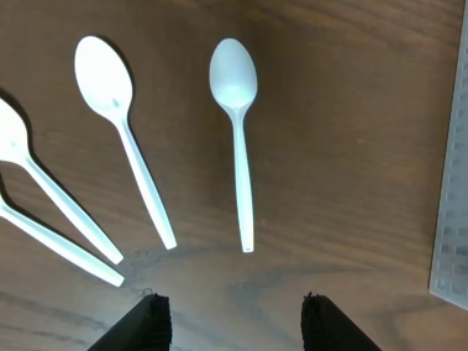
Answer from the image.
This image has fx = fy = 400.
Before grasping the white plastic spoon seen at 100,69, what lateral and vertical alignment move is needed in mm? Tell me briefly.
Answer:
Go 100 mm left and 10 mm up.
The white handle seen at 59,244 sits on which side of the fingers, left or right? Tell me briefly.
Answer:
Left, no doubt.
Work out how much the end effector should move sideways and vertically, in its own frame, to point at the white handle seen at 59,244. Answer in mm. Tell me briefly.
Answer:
Shift 126 mm left and 102 mm down.
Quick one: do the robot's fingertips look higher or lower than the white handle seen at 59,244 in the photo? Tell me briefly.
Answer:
The robot's fingertips are lower in the photo.
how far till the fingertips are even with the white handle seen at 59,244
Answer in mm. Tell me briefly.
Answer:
170 mm forward.
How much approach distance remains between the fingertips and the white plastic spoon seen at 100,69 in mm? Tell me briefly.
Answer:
238 mm.
